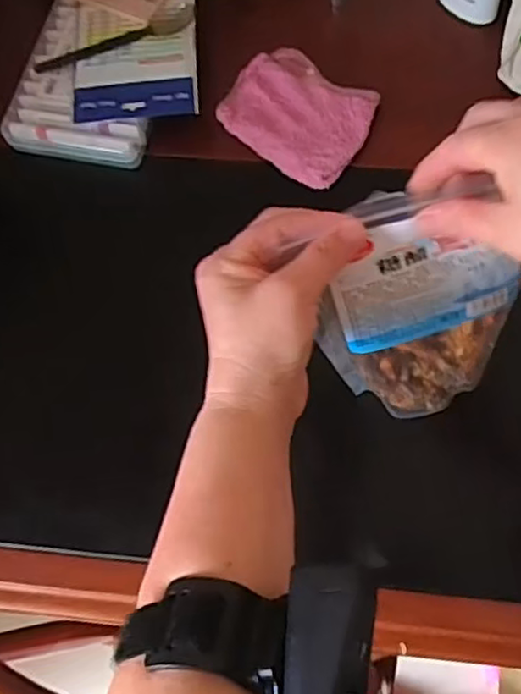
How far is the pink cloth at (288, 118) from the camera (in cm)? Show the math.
Endpoints: (240, 72), (358, 152)
Real size ≈ 13.9 cm
Apparent size = sqrt((358 - 240)^2 + (152 - 72)^2) = 143 px
Focal length ≈ 650 px
Distance from the camera = focal length * real size / apparent size = 650 * 13.9 / 143 = 63.2 cm
